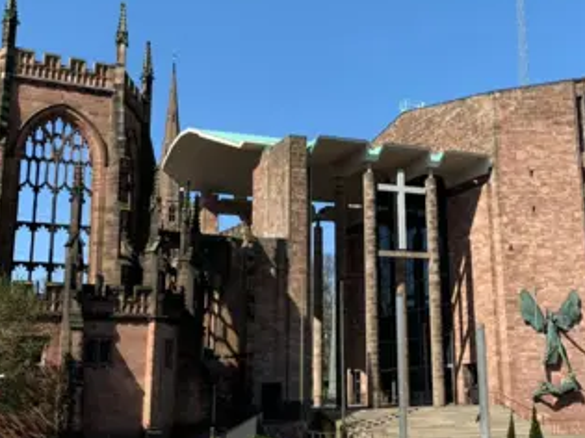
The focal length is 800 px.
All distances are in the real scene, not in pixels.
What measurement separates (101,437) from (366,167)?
78.8ft

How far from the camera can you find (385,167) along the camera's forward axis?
55374 mm

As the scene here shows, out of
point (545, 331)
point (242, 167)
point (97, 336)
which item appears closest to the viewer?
point (97, 336)

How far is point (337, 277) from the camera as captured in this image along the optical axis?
5721cm

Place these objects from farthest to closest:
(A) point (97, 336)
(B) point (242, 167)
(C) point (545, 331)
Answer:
(B) point (242, 167) → (C) point (545, 331) → (A) point (97, 336)

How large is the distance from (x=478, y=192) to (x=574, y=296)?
32.2ft

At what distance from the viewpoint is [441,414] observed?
44.6 meters

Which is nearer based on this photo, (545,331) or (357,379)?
(545,331)

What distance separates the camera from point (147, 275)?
41501 mm

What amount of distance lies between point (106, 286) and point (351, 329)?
2821 centimetres

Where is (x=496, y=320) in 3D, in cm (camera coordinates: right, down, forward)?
(1309, 651, 5033)

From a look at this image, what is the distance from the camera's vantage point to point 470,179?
178ft

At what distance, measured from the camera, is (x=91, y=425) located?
127 feet

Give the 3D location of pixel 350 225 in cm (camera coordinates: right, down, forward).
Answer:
(467, 53, 6447)

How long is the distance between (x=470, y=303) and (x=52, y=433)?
2858cm

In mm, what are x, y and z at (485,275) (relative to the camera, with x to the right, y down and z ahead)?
(12717, 3743, 51789)

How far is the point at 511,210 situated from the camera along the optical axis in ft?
167

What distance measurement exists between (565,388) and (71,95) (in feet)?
111

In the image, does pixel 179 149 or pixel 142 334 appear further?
pixel 179 149

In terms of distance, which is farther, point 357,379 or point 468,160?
point 357,379

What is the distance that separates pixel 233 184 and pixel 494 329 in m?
23.5

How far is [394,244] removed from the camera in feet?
203

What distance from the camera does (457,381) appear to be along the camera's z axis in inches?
2147
